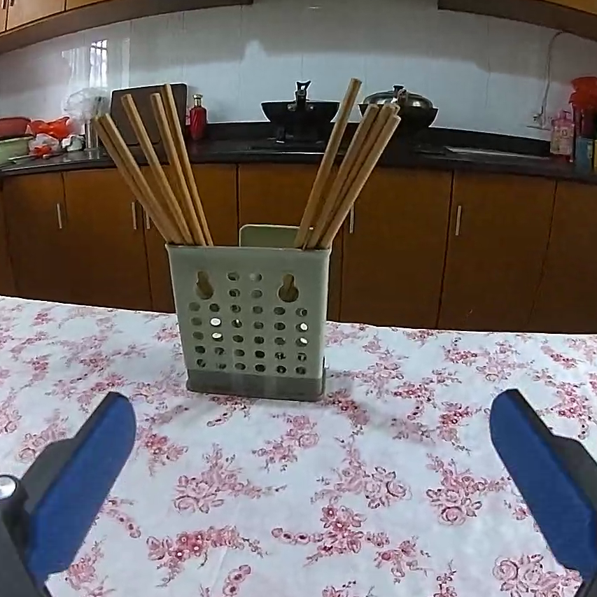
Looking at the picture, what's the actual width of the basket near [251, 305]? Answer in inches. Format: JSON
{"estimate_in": 5.0}
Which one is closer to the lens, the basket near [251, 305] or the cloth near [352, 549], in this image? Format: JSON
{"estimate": "cloth"}
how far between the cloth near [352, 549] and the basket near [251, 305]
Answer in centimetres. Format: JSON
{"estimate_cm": 20.2}
